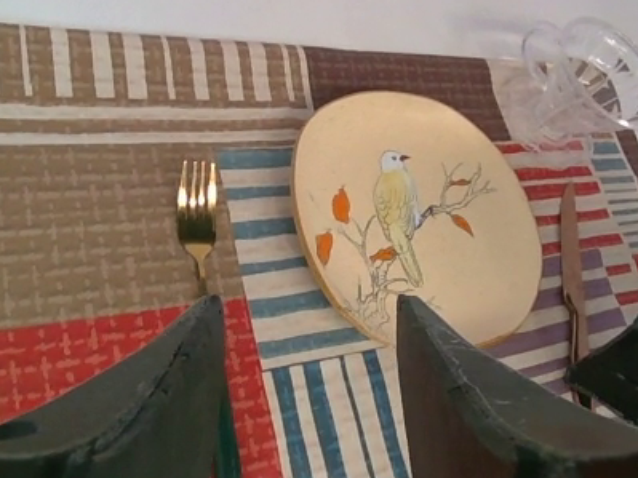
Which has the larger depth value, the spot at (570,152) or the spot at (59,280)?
spot at (570,152)
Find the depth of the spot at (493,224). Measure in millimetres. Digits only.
472
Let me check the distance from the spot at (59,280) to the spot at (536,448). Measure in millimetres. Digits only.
324
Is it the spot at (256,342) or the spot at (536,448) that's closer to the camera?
spot at (536,448)
